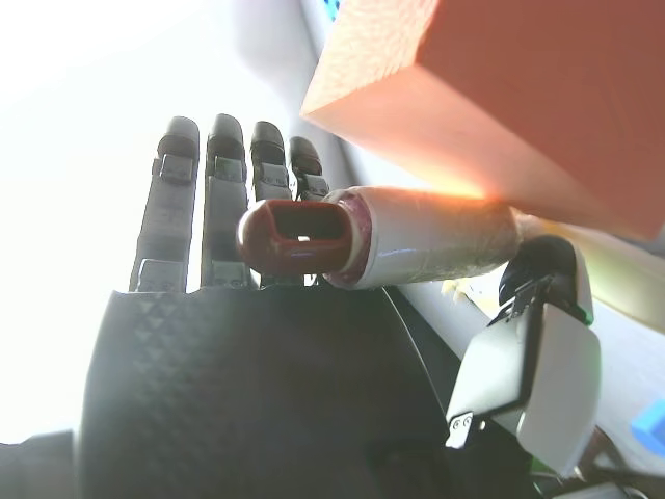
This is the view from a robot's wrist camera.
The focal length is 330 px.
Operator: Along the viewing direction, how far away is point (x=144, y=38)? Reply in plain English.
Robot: Judging by eye, point (x=144, y=38) is 41.2 cm from the camera.
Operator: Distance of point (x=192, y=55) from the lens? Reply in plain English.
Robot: The camera is separated from point (x=192, y=55) by 44.3 cm.
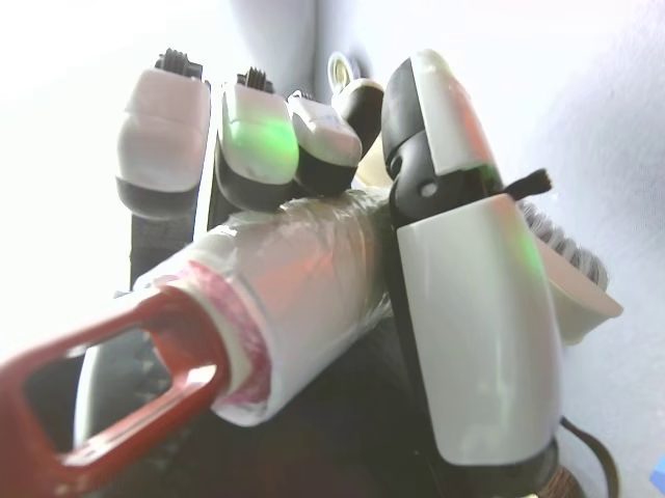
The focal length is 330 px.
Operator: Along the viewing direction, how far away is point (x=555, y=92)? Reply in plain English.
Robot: Judging by eye, point (x=555, y=92) is 20.7 cm from the camera.
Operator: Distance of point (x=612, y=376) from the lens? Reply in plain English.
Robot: The camera is separated from point (x=612, y=376) by 25.4 cm.
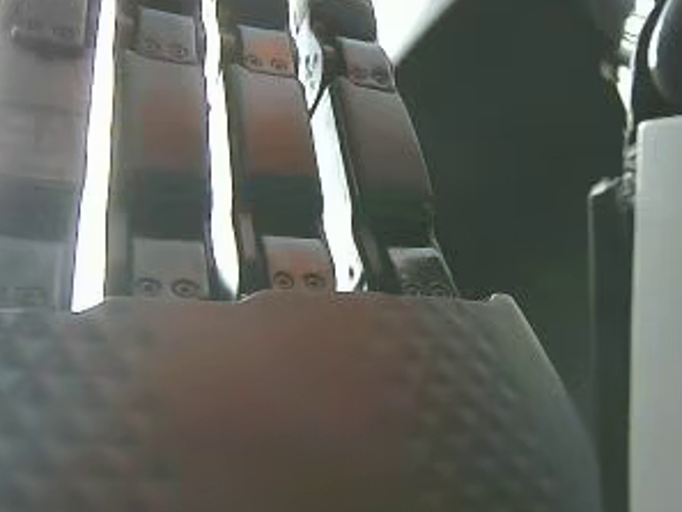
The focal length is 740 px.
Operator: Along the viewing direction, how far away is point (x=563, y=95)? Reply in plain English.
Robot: Judging by eye, point (x=563, y=95) is 85.6 cm from the camera.
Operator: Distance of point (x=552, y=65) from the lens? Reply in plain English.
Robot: The camera is separated from point (x=552, y=65) by 83.5 cm.
